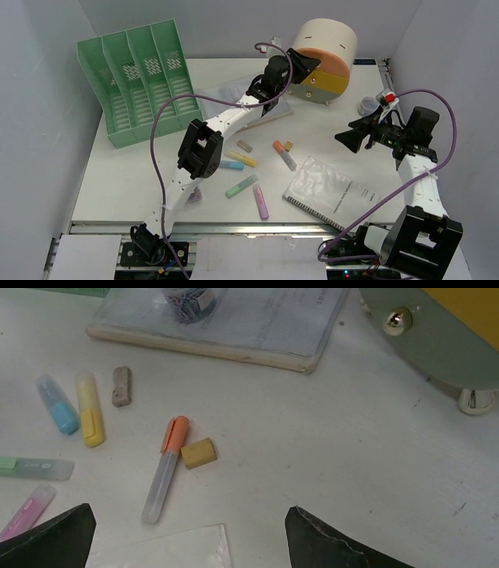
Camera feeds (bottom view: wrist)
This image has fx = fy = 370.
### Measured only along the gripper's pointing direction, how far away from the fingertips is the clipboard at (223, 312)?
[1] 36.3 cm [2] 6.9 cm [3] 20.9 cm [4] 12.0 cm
[1]

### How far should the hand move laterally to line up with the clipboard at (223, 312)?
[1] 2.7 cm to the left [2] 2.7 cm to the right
[2]

